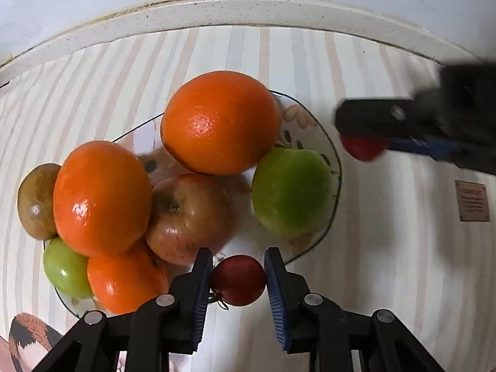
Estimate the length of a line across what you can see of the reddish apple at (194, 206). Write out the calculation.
Real span ≈ 5.7 cm
Edges: (183, 265), (200, 175)
Apparent span = √((200 - 183)² + (265 - 175)²) = 92 px
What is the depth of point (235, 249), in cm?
18.2
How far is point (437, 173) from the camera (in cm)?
19.6
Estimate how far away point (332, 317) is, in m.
0.066
